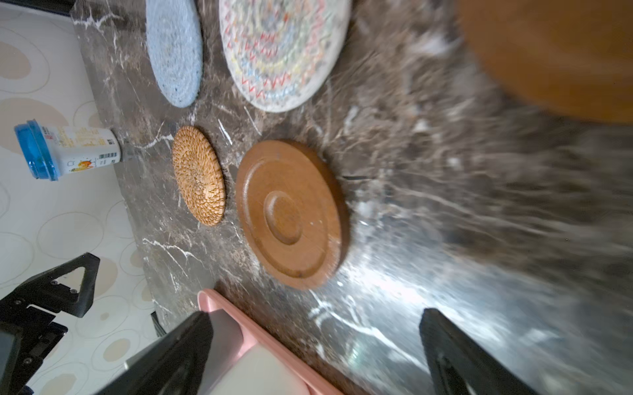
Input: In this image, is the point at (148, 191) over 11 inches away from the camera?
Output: Yes.
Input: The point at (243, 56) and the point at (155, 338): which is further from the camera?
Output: It's the point at (155, 338).
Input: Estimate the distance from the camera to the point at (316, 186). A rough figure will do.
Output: Somewhere near 5 inches.
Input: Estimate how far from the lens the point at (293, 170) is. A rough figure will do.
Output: The depth is 6 inches.
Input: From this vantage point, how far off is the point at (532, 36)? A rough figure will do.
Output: It's roughly 3 inches from the lens.
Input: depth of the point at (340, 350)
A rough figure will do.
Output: Estimated at 7 inches.
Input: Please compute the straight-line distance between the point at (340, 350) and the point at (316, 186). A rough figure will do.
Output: Looks like 5 inches.
